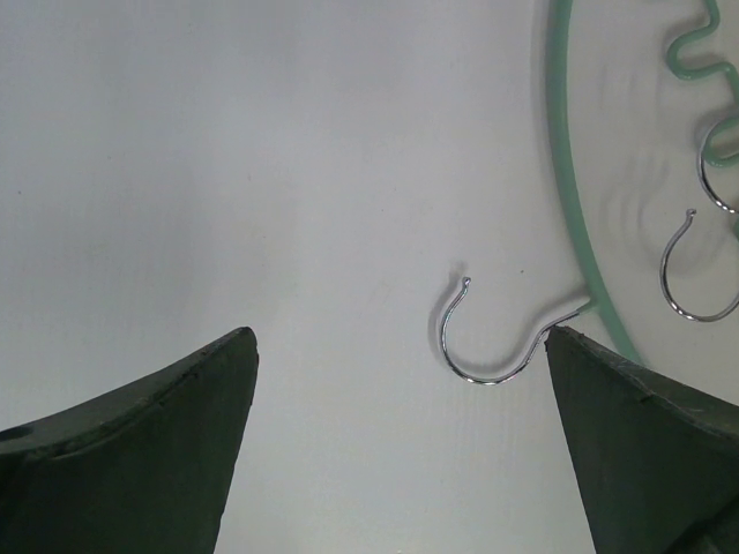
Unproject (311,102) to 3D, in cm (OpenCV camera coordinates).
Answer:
(-2.8, -8.6, 24.7)

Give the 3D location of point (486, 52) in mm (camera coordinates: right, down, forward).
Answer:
(59, -113, 245)

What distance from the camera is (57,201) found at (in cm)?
24.8

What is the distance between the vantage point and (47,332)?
0.249 meters

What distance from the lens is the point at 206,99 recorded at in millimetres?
247

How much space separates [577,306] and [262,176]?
0.171 m

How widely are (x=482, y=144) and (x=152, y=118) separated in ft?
0.529

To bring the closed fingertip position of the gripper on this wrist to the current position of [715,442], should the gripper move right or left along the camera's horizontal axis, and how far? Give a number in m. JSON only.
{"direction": "right", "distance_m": 0.039}

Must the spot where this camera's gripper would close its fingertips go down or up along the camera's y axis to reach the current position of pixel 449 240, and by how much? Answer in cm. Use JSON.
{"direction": "up", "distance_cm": 3.7}

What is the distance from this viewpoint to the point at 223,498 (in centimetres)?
12.6

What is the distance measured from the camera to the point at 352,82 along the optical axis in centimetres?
24.6

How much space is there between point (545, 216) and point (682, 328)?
0.094m

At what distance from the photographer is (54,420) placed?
84 millimetres

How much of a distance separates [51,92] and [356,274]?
169 millimetres

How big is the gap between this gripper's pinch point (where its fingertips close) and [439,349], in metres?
0.104

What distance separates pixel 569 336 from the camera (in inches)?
5.10

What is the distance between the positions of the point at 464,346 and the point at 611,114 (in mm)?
141

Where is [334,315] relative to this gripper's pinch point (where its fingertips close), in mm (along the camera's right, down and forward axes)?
(-27, 1, 99)

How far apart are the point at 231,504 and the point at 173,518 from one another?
16.8 centimetres

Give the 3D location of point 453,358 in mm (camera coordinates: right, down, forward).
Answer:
(43, 41, 248)

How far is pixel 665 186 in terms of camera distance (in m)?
0.245

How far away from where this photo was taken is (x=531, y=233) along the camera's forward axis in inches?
9.71
